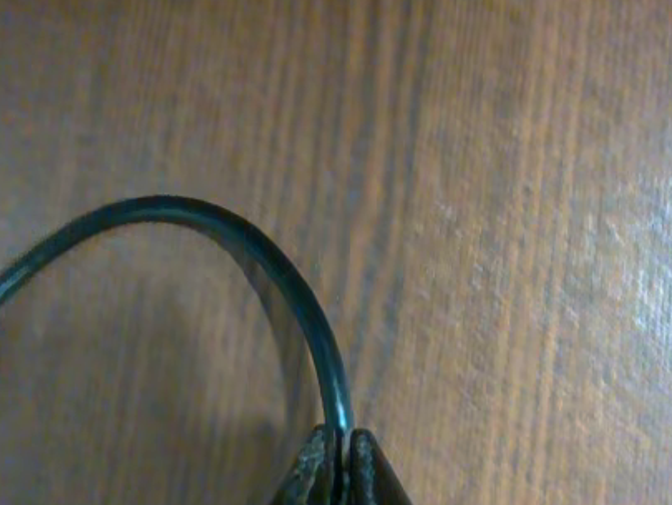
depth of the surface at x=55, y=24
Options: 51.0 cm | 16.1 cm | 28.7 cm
16.1 cm
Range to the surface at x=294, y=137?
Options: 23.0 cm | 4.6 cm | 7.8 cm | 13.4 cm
13.4 cm
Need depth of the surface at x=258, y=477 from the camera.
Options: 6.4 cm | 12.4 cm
12.4 cm
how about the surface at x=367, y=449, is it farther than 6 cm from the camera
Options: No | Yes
Yes
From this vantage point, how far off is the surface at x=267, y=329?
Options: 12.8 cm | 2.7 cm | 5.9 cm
12.8 cm
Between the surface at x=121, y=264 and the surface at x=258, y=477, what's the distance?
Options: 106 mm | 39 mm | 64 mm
64 mm
